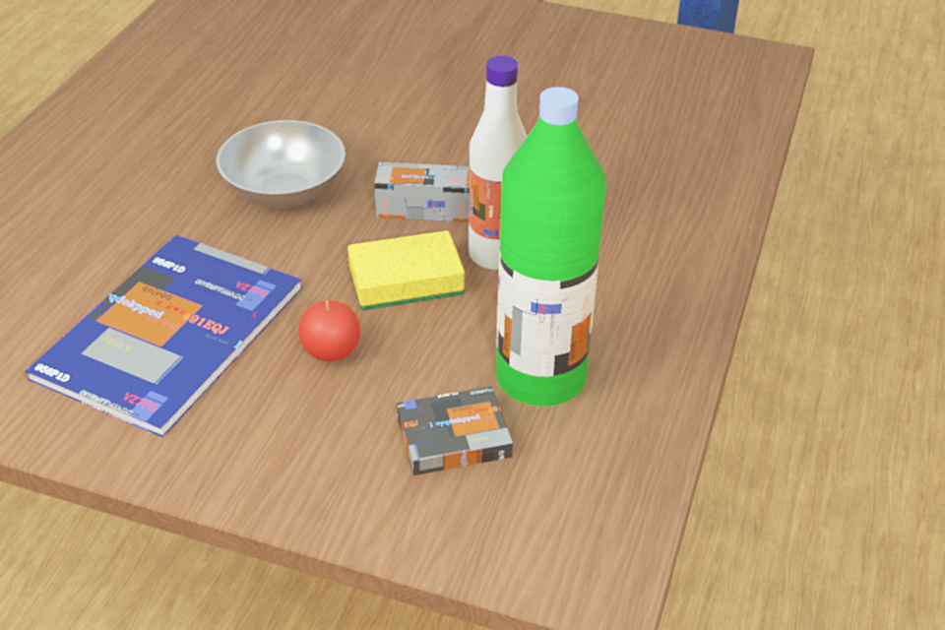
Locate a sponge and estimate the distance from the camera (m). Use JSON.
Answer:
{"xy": [406, 270], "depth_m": 1.260}

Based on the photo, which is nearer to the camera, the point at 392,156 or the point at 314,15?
the point at 392,156

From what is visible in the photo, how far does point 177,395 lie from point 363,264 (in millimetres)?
235

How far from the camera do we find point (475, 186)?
1.254 metres

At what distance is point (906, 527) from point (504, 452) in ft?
3.964

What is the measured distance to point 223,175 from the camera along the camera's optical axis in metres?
1.351

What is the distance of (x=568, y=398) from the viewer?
1.168m

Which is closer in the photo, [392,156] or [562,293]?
[562,293]

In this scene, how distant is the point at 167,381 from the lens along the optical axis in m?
1.168

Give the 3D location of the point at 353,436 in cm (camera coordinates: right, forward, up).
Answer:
(-10.9, 113.4, -11.1)

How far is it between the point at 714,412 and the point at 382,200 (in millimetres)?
439

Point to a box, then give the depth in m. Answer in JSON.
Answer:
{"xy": [454, 430], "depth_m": 1.112}

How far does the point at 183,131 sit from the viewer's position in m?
1.499

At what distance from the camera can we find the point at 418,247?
1.287 metres

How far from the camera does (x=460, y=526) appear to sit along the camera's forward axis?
3.476 feet

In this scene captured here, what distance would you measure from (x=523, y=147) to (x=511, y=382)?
9.70 inches

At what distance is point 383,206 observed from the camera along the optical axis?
1365 mm

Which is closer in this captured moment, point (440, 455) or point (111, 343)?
point (440, 455)

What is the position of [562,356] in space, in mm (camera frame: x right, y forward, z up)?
(82, 1125, -38)
